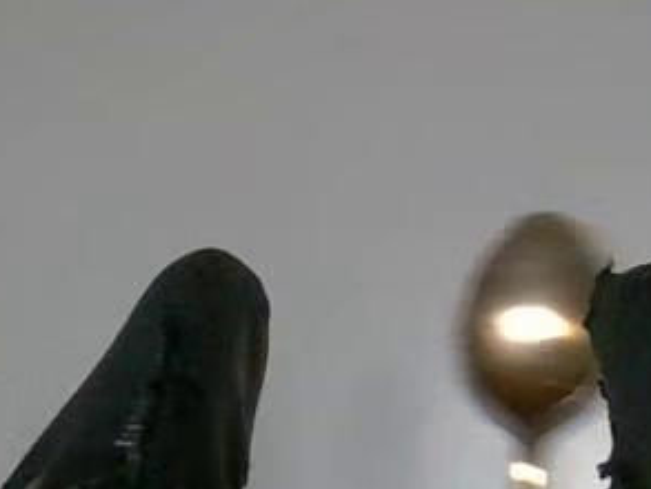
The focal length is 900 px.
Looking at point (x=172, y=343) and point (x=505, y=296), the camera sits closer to point (x=172, y=343).
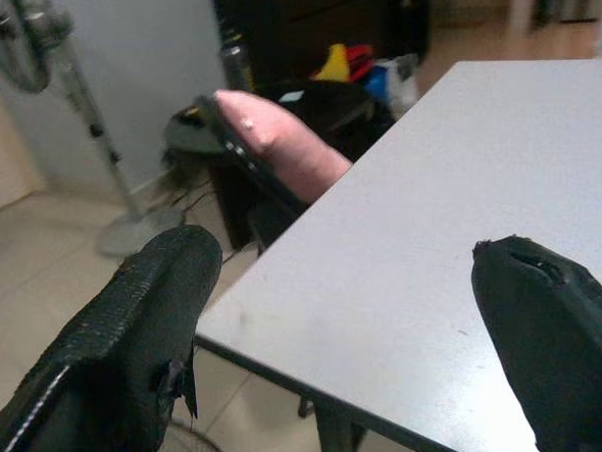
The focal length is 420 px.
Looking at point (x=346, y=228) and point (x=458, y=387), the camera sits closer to point (x=458, y=387).
